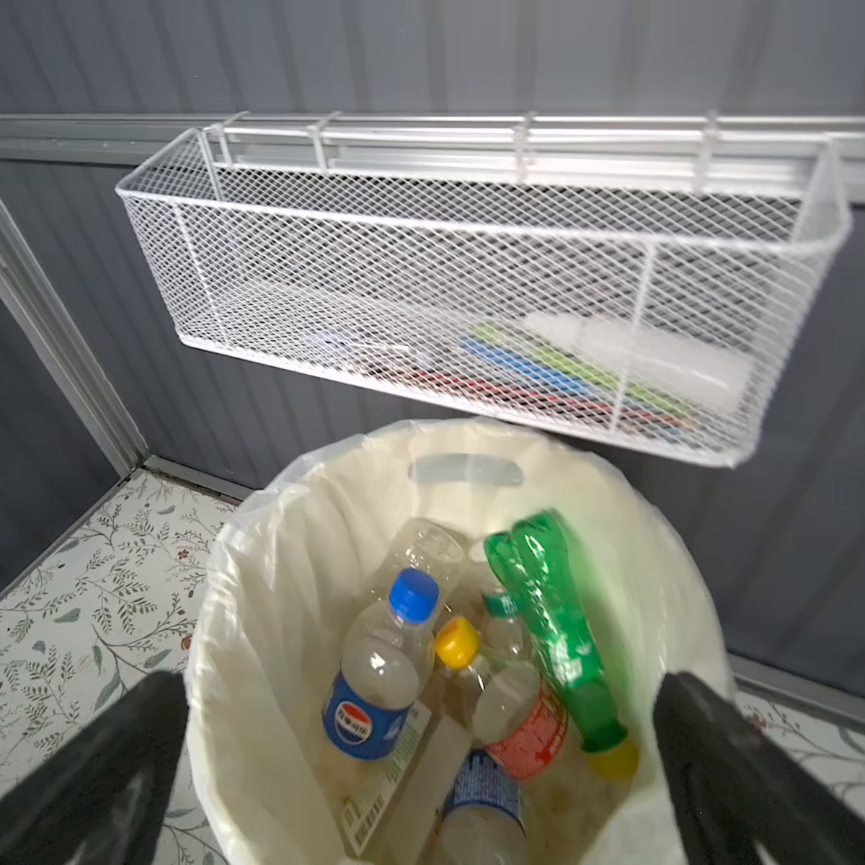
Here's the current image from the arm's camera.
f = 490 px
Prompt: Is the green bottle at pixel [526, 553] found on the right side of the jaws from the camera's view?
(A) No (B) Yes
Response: B

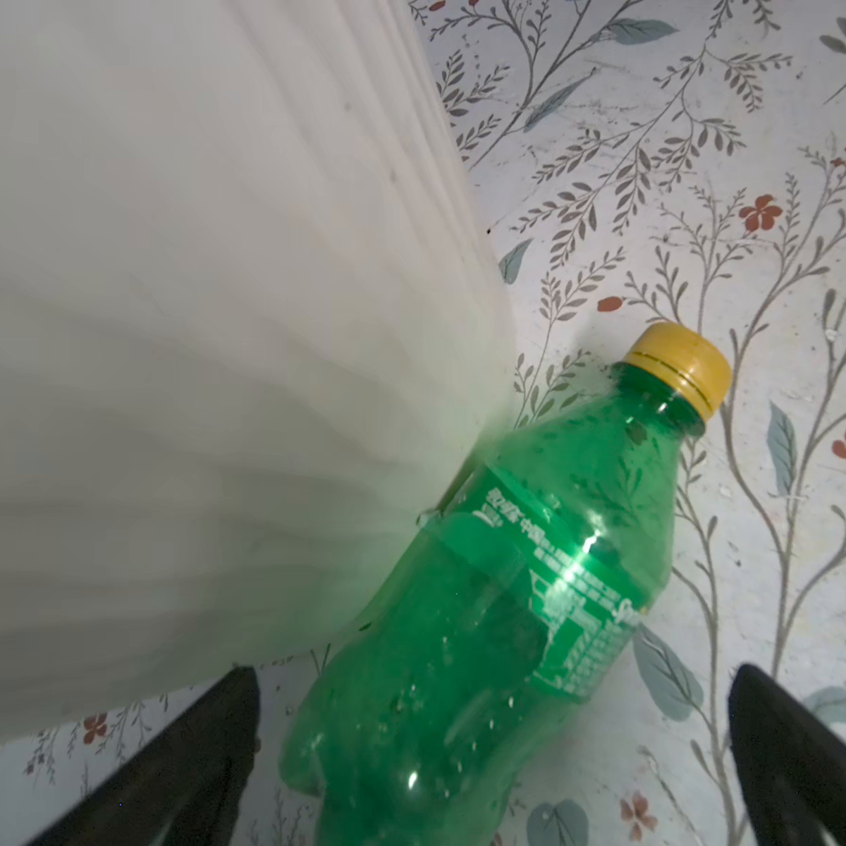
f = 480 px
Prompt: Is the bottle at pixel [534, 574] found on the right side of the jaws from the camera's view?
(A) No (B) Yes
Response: B

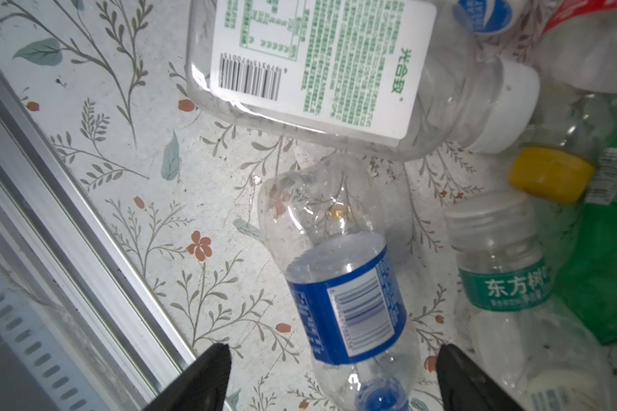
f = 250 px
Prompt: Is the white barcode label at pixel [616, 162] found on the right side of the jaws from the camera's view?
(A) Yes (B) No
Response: A

